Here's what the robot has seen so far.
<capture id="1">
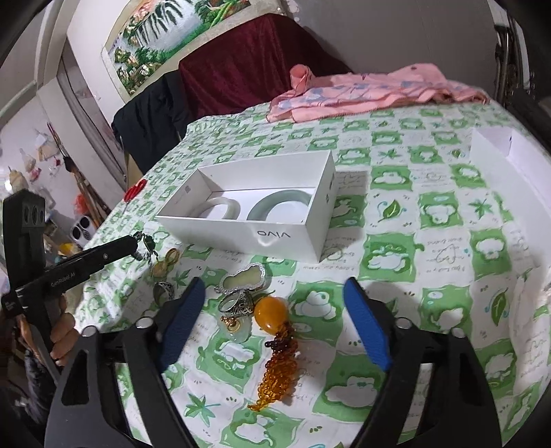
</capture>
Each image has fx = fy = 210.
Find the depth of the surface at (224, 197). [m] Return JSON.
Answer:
{"value_m": 0.263}
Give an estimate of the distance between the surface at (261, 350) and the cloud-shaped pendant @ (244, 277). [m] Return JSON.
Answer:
{"value_m": 0.065}
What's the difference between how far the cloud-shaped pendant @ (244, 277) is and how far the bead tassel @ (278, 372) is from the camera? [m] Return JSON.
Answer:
{"value_m": 0.072}
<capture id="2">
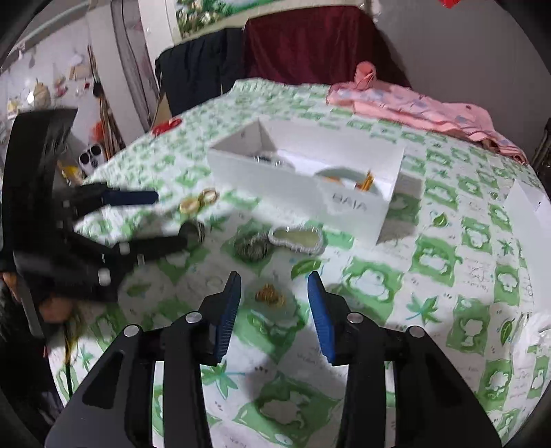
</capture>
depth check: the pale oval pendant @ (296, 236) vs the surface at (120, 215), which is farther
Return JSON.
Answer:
{"value": "surface at (120, 215)"}
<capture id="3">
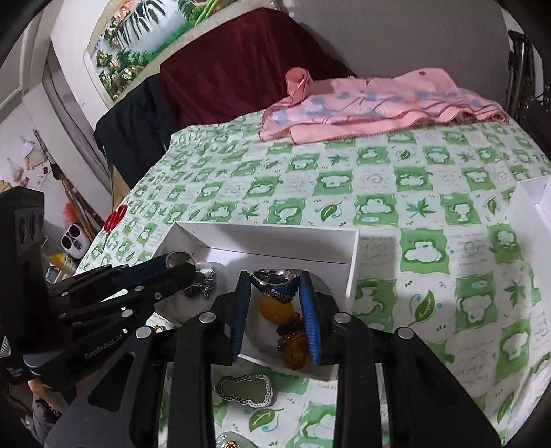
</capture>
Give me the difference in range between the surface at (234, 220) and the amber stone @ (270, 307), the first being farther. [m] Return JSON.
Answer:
{"value_m": 0.105}
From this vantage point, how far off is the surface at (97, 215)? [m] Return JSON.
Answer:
{"value_m": 1.933}
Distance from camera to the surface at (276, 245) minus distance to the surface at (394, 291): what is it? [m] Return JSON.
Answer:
{"value_m": 0.044}
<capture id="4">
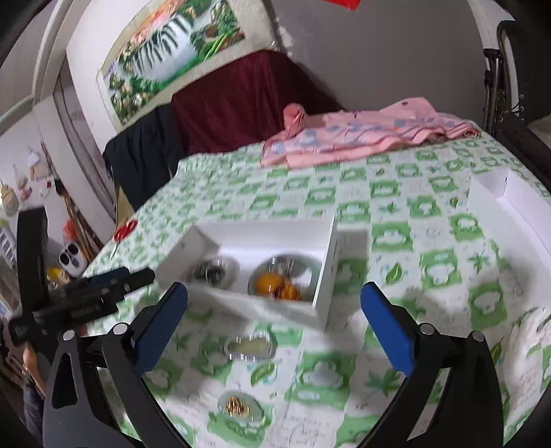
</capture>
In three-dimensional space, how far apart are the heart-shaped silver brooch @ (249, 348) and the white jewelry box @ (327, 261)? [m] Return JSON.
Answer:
{"value_m": 0.097}
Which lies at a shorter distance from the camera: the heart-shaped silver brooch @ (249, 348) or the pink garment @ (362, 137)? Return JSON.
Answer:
{"value": "heart-shaped silver brooch"}
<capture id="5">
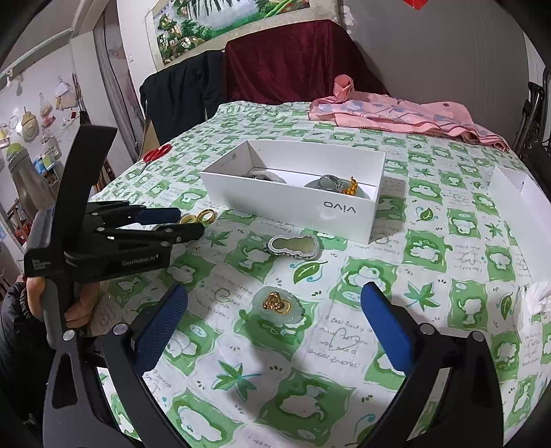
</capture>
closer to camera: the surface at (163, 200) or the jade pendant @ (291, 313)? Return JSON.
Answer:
{"value": "jade pendant @ (291, 313)"}
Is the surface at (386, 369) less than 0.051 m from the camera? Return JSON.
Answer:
{"value": false}
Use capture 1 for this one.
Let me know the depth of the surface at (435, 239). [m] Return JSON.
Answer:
{"value_m": 0.129}
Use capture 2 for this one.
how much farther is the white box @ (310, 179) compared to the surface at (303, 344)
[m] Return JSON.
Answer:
{"value_m": 0.039}
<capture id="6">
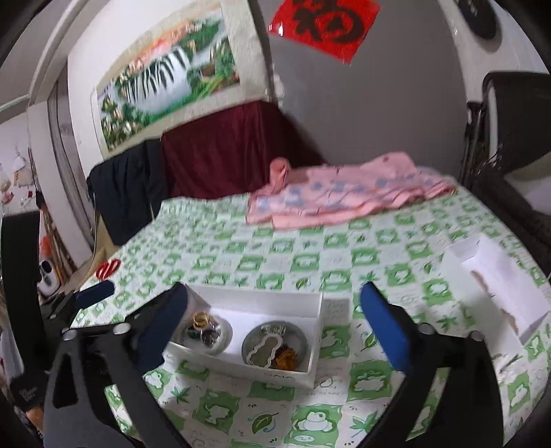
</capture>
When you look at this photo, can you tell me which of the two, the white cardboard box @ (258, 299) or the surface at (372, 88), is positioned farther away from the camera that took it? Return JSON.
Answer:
{"value": "surface at (372, 88)"}
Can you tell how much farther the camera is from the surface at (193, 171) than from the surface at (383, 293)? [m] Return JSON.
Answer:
{"value_m": 0.441}
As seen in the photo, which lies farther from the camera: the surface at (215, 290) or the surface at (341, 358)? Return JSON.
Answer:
{"value": "surface at (215, 290)"}
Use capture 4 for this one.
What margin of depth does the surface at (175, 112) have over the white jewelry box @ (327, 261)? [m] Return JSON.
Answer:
{"value_m": 0.478}
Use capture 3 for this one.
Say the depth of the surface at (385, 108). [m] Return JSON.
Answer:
{"value_m": 0.278}
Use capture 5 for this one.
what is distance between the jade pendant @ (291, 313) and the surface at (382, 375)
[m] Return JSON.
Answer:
{"value_m": 0.075}
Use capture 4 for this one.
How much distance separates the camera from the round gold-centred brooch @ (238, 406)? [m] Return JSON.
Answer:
{"value_m": 0.116}
